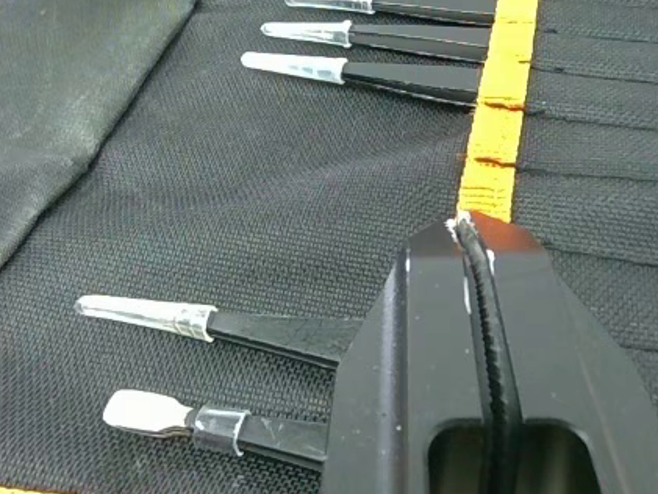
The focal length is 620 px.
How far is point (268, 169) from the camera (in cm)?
12.8
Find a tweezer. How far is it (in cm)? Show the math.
Pixel: (460, 42)
Edge pixels: (261, 29), (486, 45)
Size in the image = √((486 − 261)² + (45 − 29)²) = 226 px
Actual size ≈ 5.7 cm
Distance = focal length × actual size ÷ size in the image = 620 × 5.7 ÷ 226 = 15.6 cm
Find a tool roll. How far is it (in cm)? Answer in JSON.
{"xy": [92, 147], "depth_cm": 13.5}
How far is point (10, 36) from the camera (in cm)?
14.9
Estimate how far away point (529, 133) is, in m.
0.123
